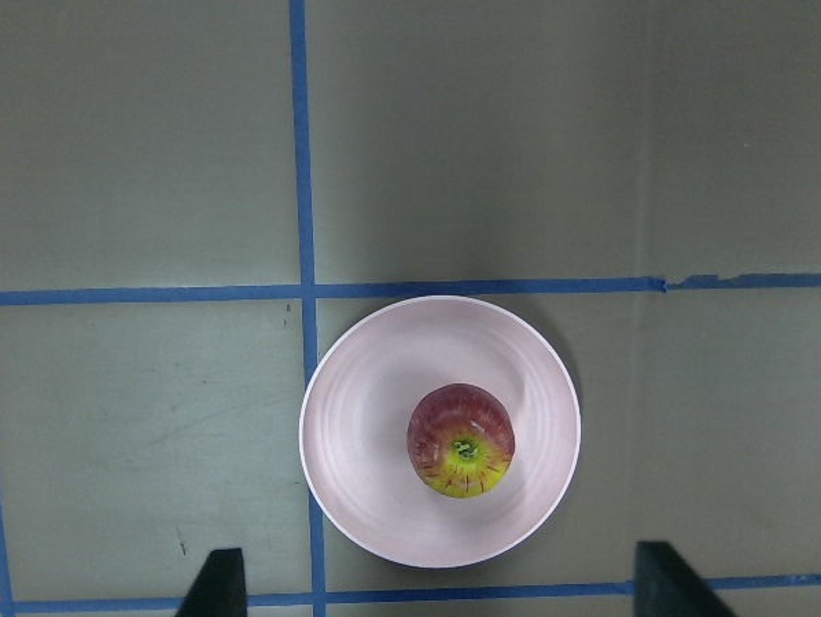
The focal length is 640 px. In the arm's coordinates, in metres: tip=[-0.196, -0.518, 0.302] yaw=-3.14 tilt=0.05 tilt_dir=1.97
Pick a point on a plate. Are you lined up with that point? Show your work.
Plate: pixel (419, 344)
Spot straight below the gripper: (393, 346)
Gap right in the image ≈ 0.019 m
Gap up in the image ≈ 0.001 m
Image right, in the arm's axes = (cos(yaw), sin(yaw)) = (cos(-3.14), sin(-3.14)) = (-1.000, -0.002)
Image up, in the arm's axes = (-sin(yaw), cos(yaw)) = (0.002, -1.000)
Move = gap right · image right + gap up · image up = 0.019 · (-1.000, -0.002) + 0.001 · (0.002, -1.000) = (-0.019, -0.001) m
Goal = tip + move = (-0.196, -0.518) + (-0.019, -0.001) = (-0.215, -0.519) m
Length of the move = √((-0.019)² + (-0.001)²) = 0.019 m
Lined up (within 0.02 m)? 0.019 < 0.02, so yes
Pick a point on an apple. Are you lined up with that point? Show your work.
Apple: pixel (459, 433)
Spot straight below the gripper: (393, 346)
Gap right in the image ≈ 0.040 m
Gap up in the image ≈ -0.046 m
Image right, in the arm's axes = (cos(yaw), sin(yaw)) = (cos(-3.14), sin(-3.14)) = (-1.000, -0.002)
Image up, in the arm's axes = (-sin(yaw), cos(yaw)) = (0.002, -1.000)
Move = gap right · image right + gap up · image up = 0.040 · (-1.000, -0.002) + (-0.046) · (0.002, -1.000) = (-0.040, 0.046) m
Goal = tip + move = (-0.196, -0.518) + (-0.040, 0.046) = (-0.236, -0.472) m
Length of the move = √((-0.040)² + 0.046²) = 0.061 m
Lined up (within 0.02 m)? 0.061 ≥ 0.02, so no
